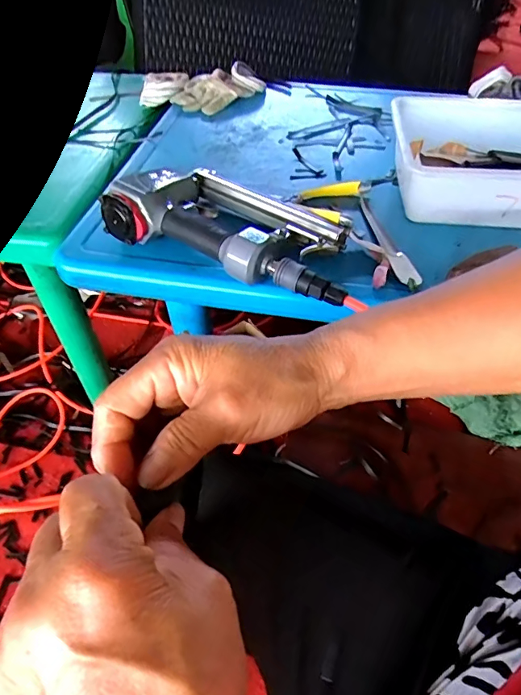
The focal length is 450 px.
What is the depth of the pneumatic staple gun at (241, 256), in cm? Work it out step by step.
Endpoints: (100, 211), (347, 293)
Physical size ≈ 29.0 cm
Size in the image = sqrt((347 - 100)^2 + (293 - 211)^2) = 260 px
Distance from the camera = focal length * physical size / size in the image = 450 * 29.0 / 260 = 50.2 cm
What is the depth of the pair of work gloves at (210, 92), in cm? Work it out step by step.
Endpoints: (139, 100), (265, 83)
Physical size ≈ 22.9 cm
Size in the image = sqrt((265 - 139)^2 + (100 - 83)^2) = 127 px
Distance from the camera = focal length * physical size / size in the image = 450 * 22.9 / 127 = 81.1 cm
